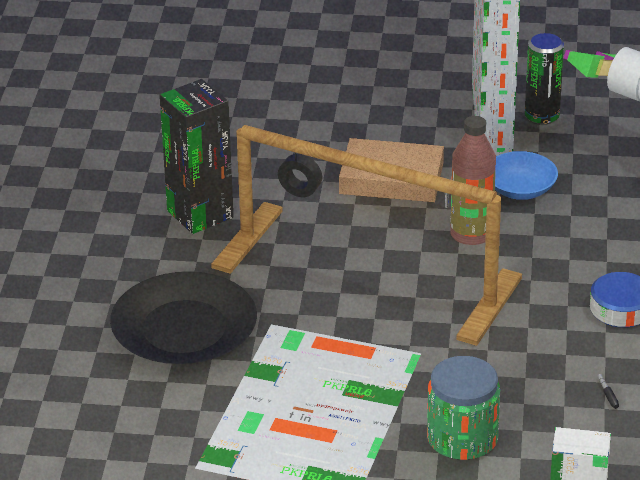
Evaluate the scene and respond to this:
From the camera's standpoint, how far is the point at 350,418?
295.3cm

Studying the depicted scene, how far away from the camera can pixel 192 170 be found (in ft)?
10.52

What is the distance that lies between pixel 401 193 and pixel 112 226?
1.371 feet

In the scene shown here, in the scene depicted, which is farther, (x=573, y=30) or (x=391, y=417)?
(x=573, y=30)

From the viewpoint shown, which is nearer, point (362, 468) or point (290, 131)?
point (362, 468)

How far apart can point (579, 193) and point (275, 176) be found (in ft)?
1.46

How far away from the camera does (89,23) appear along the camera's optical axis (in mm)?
3726

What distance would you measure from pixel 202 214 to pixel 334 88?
0.41m

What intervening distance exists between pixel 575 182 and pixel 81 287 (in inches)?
29.11

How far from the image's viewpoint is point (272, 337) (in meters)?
3.08

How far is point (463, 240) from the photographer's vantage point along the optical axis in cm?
324.1

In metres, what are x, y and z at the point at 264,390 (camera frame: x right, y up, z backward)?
(-0.072, -0.196, -2.999)

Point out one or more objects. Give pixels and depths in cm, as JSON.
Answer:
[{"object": "plug", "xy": [608, 393], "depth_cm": 297.0}, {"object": "bowl", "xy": [524, 175], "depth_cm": 336.7}]

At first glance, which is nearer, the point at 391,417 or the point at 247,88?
the point at 391,417

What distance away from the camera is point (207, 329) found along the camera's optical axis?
309.4 centimetres

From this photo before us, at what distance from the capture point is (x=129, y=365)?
3043 mm

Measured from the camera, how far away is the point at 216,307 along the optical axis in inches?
123.25

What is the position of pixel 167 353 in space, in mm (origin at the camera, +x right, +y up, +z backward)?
(-202, -150, -3050)
